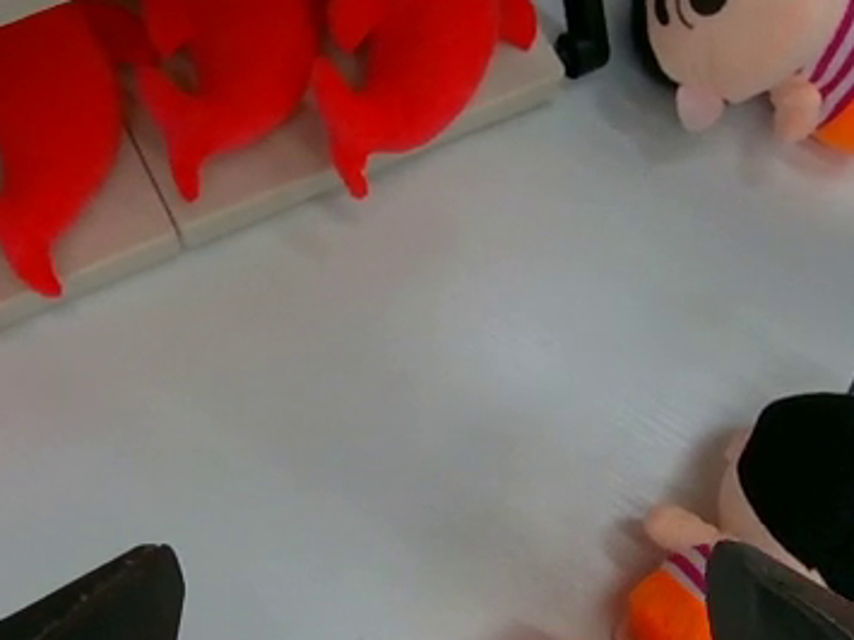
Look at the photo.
**Which side edge, right or left, would the doll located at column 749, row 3 leave the frame through if it took the shortest horizontal path out?**
Right

**If I push the doll from its left side, will it move toward the centre or away from the centre of the photo?**
Away from the centre

